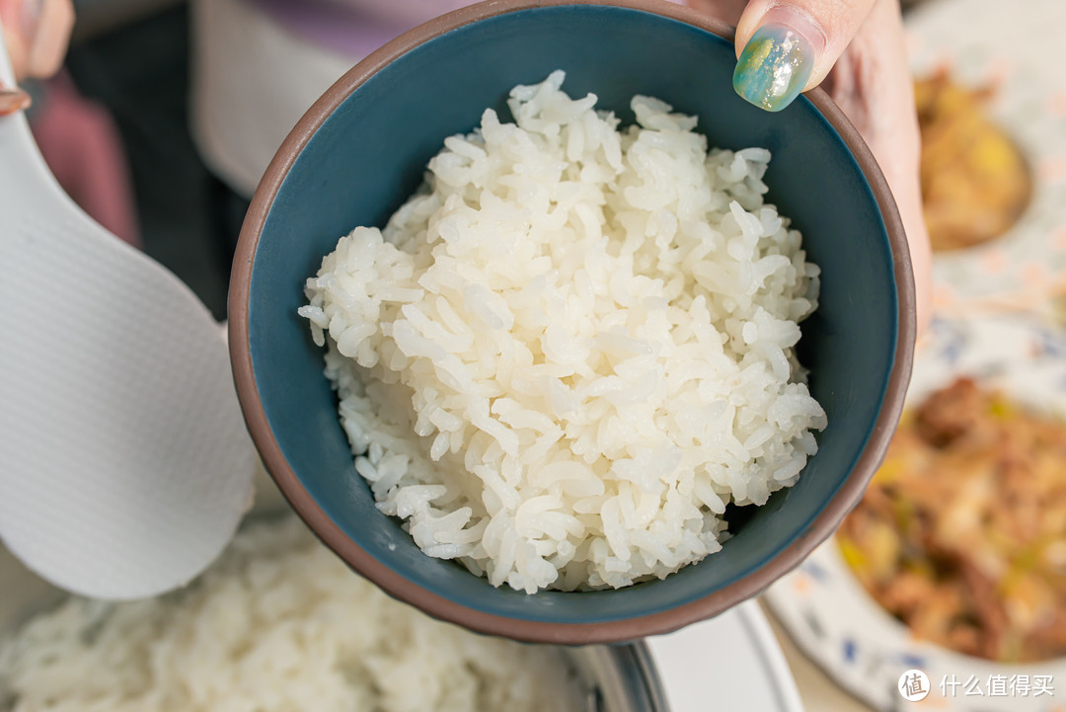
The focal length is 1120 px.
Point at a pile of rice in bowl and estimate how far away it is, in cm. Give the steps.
Pixel: (572, 345)
Edges: (381, 502), (769, 157)
Apparent size = √((769 - 381)² + (502 - 157)²) = 519 px
Real size ≈ 8.3 cm
Distance from the camera = focal length × real size / apparent size = 1120 × 8.3 / 519 = 17.9 cm
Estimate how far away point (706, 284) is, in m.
0.18
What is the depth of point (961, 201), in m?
0.42
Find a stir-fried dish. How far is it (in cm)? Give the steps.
Pixel: (966, 166)
Edges: (943, 72), (985, 241)
Apparent size = √((985 - 943)² + (241 - 72)²) = 174 px
Real size ≈ 6.7 cm
Distance from the camera = focal length × real size / apparent size = 1120 × 6.7 / 174 = 43.1 cm
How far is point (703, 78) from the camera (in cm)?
18.7
